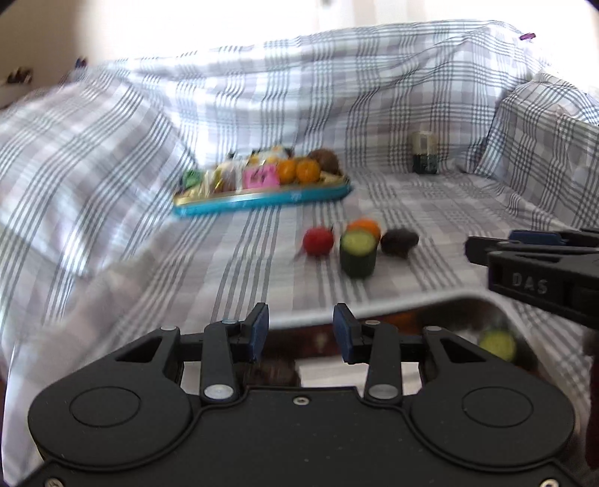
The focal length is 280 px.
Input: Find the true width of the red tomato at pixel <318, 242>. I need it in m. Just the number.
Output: 0.035
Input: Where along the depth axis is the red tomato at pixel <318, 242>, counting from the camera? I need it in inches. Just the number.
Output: 12.0
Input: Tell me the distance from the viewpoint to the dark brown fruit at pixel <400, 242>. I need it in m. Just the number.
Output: 0.288
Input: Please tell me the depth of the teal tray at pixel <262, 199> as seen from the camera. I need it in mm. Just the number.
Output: 429
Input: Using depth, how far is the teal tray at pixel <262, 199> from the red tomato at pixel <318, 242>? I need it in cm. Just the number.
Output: 16.3
